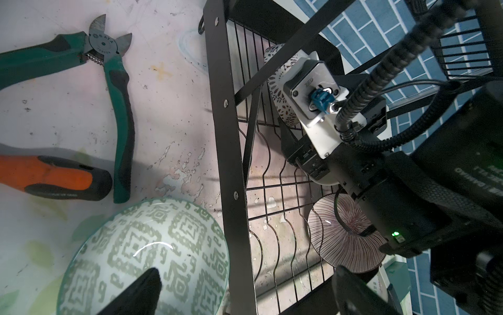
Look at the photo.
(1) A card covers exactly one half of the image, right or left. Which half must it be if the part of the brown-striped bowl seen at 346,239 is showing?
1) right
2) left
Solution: 2) left
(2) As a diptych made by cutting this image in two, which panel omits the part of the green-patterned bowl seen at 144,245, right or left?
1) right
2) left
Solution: 1) right
